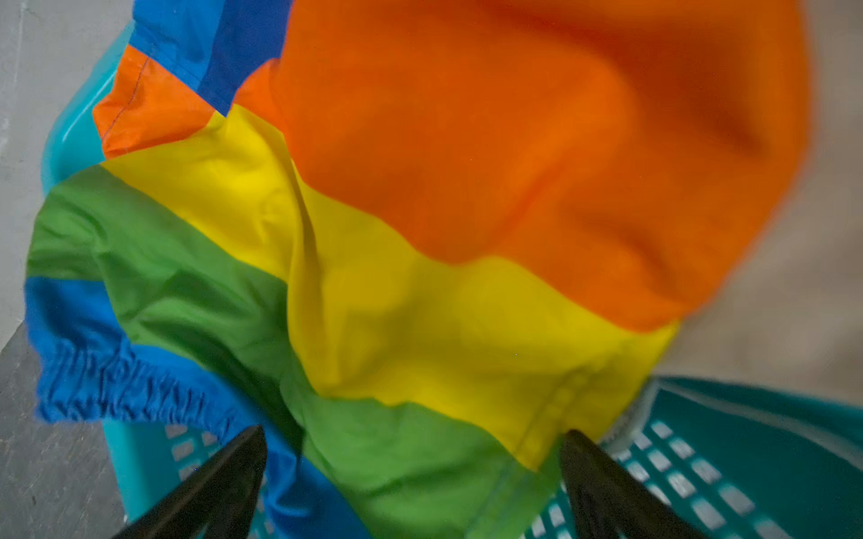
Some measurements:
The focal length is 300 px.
### What is the teal basket seen at 750,457's position relative to the fingertips, in the tool frame in mm? A rough figure will do.
right by 127; down by 22; forward by 8

